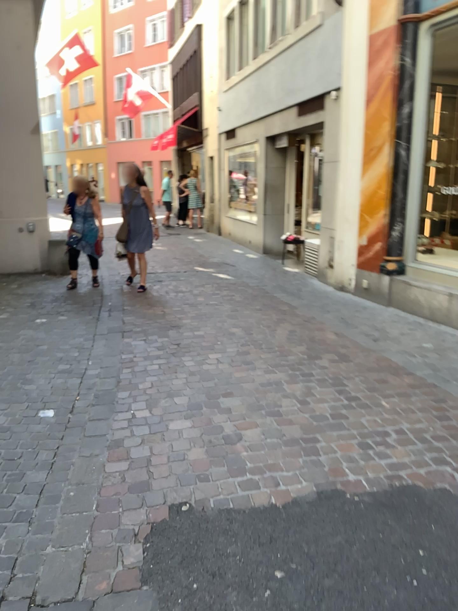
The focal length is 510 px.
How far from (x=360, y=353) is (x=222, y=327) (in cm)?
137

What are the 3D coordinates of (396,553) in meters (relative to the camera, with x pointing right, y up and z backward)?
(0.62, -0.94, -1.93)

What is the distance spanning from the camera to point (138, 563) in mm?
1899

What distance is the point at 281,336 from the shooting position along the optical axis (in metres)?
4.68

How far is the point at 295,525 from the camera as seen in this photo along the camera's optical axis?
6.88ft

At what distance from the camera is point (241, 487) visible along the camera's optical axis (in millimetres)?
2373

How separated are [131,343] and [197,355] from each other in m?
0.70

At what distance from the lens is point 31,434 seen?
289cm

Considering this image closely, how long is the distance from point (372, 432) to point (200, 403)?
41.9 inches

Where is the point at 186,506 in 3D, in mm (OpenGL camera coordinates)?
(-192, -883, -2238)

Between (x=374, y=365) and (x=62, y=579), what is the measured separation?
283 cm

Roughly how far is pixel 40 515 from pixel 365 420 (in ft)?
6.03

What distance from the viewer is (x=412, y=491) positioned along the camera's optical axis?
2.33 metres

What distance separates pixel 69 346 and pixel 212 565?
2.96 meters

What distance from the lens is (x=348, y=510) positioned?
2.18 metres

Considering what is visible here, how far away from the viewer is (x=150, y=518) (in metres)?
2.16

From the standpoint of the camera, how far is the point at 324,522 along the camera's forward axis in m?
2.11

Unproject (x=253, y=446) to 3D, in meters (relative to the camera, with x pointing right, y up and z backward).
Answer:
(0.12, -0.76, -2.73)
